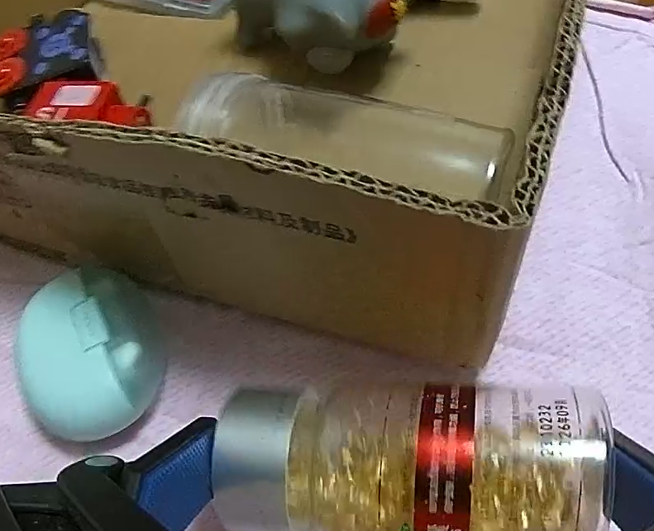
<question>The spot at [175, 471] is it farther from camera than the spot at [214, 14]? Answer yes or no.</question>
<answer>no</answer>
<question>Give the depth of the spot at [277, 448] relative to the camera. Measure in centimetres.</question>
<answer>11.9</answer>
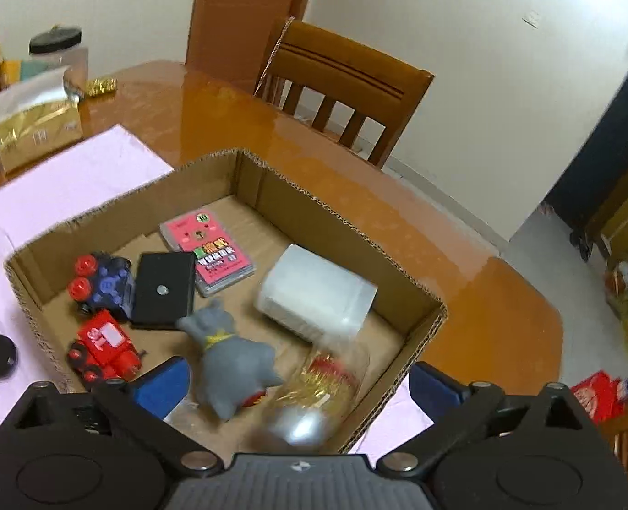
<question>The spot at [53, 75] is it farther from camera than the spot at [585, 281]? Answer yes or no.</question>
<answer>no</answer>
<question>Give the depth of the spot at [457, 127] relative to the camera. Measure in centimetres.</question>
<answer>172.1</answer>
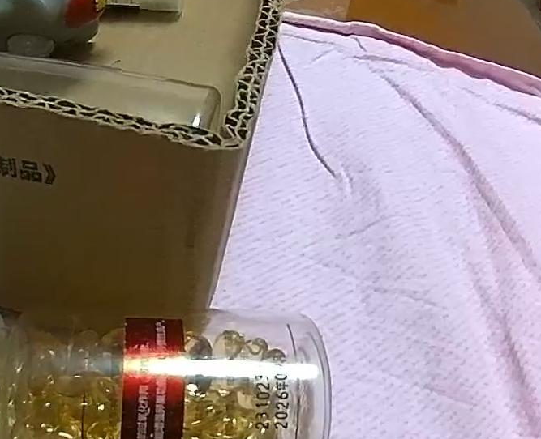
<question>The spot at [405, 384] is it farther from camera than the spot at [248, 19]? Answer yes or no.</question>
<answer>no</answer>
<question>Give the depth of the spot at [167, 178] relative to the camera. Measure in centimetres.</question>
<answer>11.6</answer>
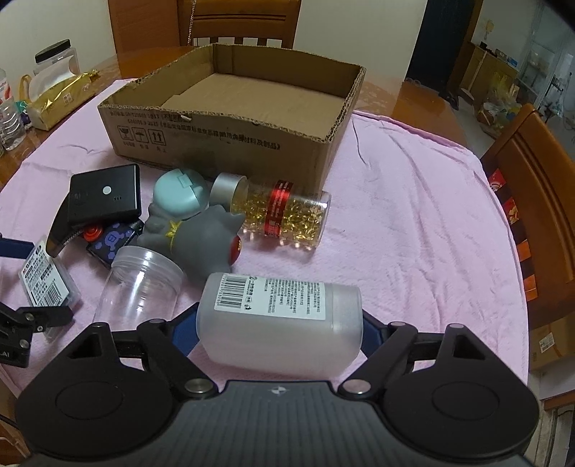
<question>The spot at [292, 195] is it farther from camera than the spot at [141, 94]? Answer yes or no.</question>
<answer>no</answer>
<question>Give the depth of the spot at [239, 206] relative to the camera. Measure in centimetres.</question>
<answer>20.3</answer>
